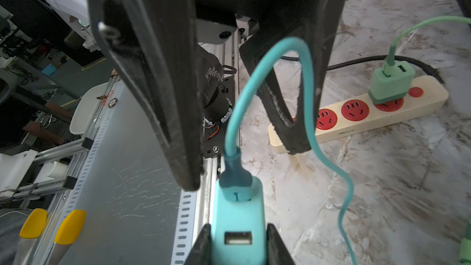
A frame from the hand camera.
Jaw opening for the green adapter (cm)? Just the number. 5.1
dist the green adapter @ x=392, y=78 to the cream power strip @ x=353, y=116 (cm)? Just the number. 6.5
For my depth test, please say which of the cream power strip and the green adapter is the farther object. cream power strip
